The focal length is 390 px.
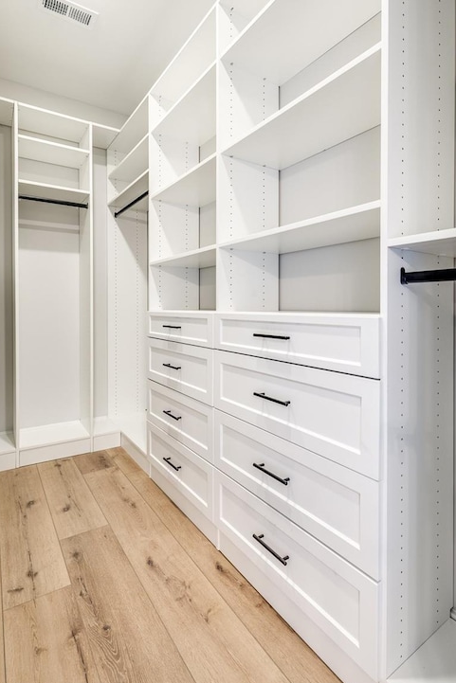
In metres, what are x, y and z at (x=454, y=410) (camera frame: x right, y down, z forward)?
(0.70, 0.20, 1.24)

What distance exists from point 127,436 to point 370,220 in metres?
2.31

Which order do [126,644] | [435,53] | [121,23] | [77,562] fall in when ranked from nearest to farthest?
[435,53]
[126,644]
[77,562]
[121,23]

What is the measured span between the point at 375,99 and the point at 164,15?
1614 mm

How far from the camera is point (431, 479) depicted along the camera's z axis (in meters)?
1.19

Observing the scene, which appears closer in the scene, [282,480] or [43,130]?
[282,480]

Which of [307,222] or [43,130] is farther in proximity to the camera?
[43,130]

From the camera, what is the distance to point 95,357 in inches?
125

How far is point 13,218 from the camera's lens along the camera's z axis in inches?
95.6

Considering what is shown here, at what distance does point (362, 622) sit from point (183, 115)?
2.20m

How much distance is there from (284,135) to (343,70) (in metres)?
0.43

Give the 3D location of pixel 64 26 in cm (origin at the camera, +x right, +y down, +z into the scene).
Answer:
(-96, -186, 209)

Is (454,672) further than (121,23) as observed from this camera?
No

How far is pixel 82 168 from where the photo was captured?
2899mm

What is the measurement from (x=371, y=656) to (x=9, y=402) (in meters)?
2.67

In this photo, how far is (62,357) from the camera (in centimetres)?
308

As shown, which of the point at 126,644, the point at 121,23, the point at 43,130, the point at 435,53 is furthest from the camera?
the point at 43,130

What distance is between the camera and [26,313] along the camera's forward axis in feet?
9.55

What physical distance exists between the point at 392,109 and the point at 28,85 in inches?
114

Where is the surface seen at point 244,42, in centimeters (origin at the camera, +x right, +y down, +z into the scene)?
(6, -120, 143)

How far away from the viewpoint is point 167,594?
5.09 feet

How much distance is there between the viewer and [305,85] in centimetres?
159

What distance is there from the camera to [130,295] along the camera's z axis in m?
3.30
